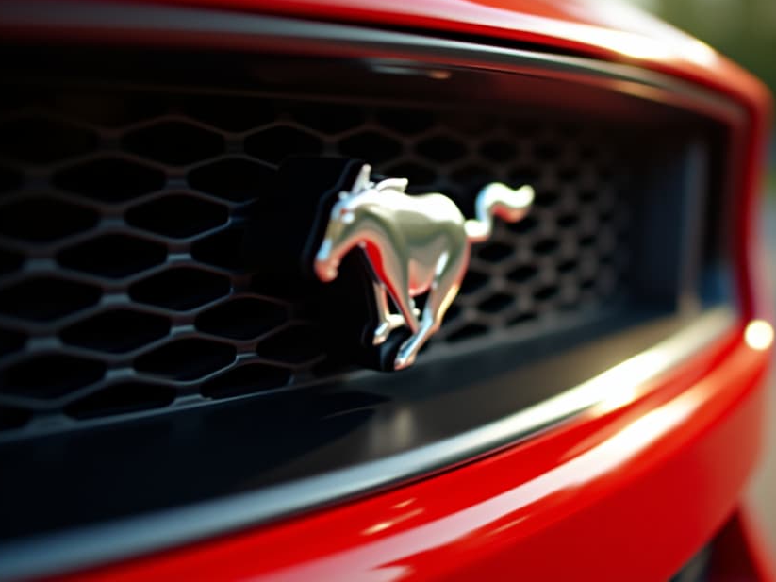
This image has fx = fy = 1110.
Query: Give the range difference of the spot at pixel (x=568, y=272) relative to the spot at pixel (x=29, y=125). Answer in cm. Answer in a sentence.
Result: Compared with the spot at pixel (x=29, y=125), the spot at pixel (x=568, y=272) is farther from the lens by 29.7 cm.
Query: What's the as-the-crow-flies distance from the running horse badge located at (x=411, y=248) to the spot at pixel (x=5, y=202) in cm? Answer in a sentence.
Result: As the crow flies, the running horse badge located at (x=411, y=248) to the spot at pixel (x=5, y=202) is 20.3 cm.
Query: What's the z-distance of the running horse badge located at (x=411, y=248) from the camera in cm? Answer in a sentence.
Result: The running horse badge located at (x=411, y=248) lies at roughly 57.8 cm from the camera.
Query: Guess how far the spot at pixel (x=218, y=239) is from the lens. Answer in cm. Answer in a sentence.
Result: Seen from the camera, the spot at pixel (x=218, y=239) lies at a depth of 59.5 cm.
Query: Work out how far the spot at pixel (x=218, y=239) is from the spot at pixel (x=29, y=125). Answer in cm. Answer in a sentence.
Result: Measured point to point, the spot at pixel (x=218, y=239) and the spot at pixel (x=29, y=125) are 11.7 cm apart.
